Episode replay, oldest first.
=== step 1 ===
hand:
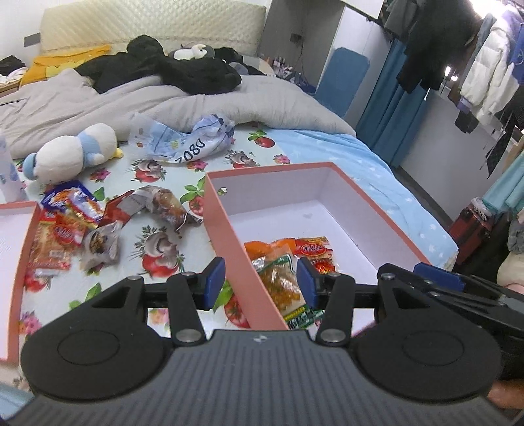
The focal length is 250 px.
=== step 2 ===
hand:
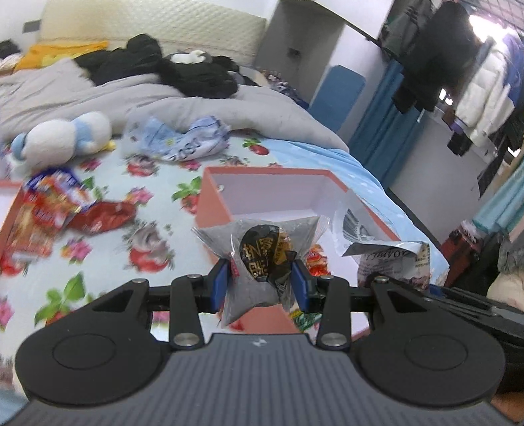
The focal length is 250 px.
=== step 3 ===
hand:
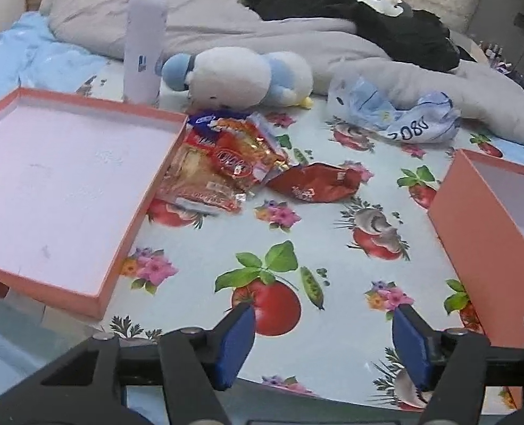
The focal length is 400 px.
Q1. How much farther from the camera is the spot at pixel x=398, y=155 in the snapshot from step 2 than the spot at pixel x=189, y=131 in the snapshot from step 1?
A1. 1361 millimetres.

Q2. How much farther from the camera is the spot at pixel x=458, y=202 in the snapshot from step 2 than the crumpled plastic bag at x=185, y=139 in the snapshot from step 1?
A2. 1092 millimetres.

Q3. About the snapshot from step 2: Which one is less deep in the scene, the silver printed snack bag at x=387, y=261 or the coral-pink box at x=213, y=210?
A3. The silver printed snack bag.

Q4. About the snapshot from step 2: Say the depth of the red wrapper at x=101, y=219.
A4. 371 millimetres.

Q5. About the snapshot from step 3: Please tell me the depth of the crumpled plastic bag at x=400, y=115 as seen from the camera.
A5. 731 millimetres.

